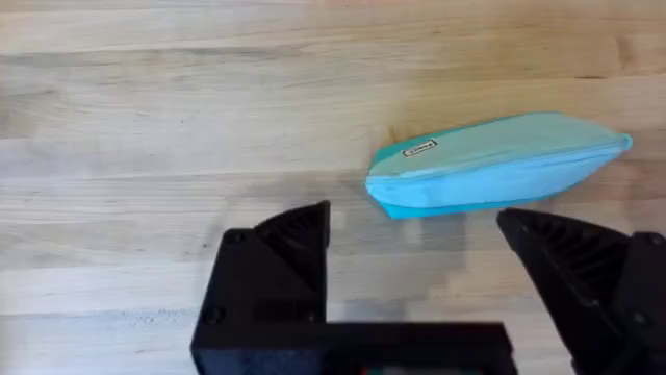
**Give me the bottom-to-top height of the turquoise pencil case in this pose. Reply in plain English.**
In this pose, the height of the turquoise pencil case is 0.096 m.

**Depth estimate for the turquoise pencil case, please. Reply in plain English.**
Relative to the camera, the turquoise pencil case sits at a depth of 0.312 m.

